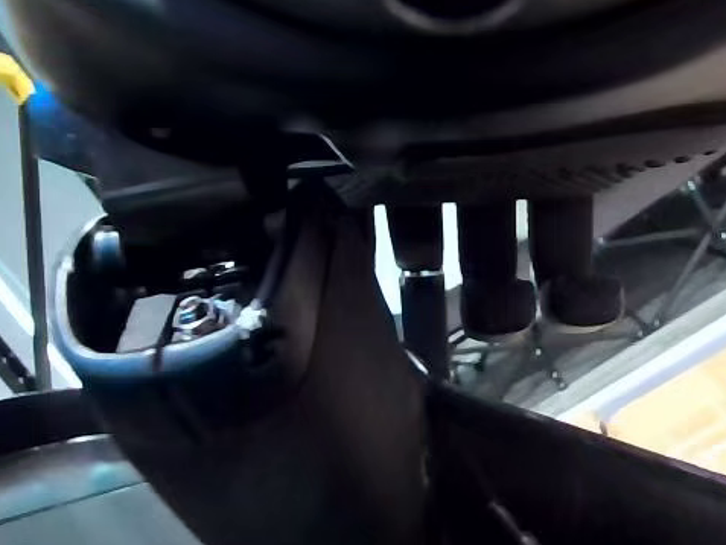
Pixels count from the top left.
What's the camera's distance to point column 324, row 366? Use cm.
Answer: 6.5
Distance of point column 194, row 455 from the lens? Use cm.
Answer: 6.2
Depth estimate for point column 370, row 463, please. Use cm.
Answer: 7.6
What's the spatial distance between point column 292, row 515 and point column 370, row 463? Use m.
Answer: 0.014
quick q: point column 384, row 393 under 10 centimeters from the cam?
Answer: yep
